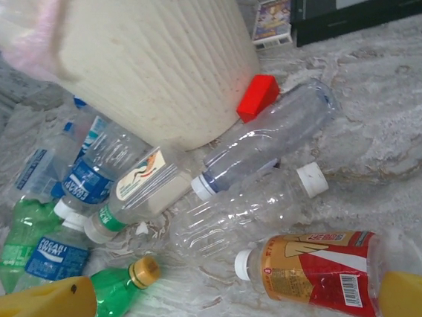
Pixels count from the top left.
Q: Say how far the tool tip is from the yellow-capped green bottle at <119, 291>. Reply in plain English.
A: Roughly 26.4 cm.
